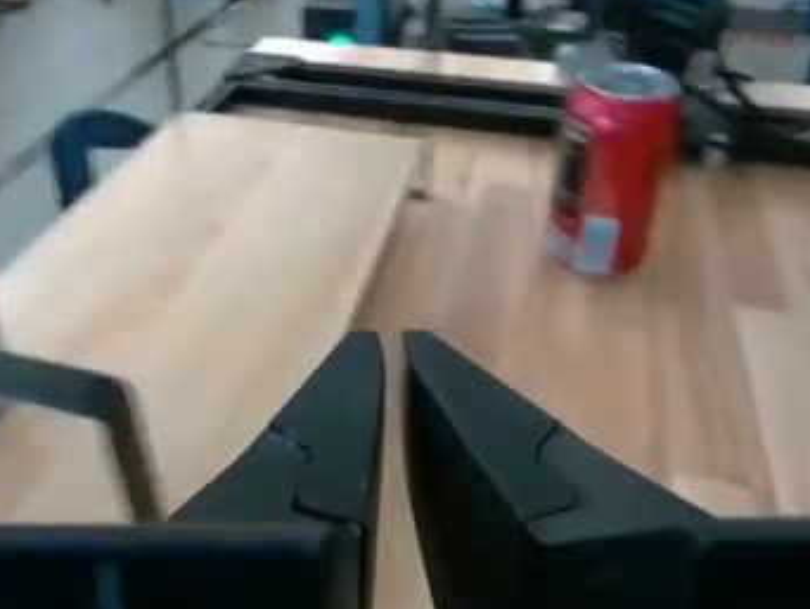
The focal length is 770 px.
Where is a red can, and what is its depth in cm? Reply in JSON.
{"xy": [616, 143], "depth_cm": 43.2}
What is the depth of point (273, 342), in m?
0.37
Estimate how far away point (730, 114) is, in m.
0.62
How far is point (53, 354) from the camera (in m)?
0.36
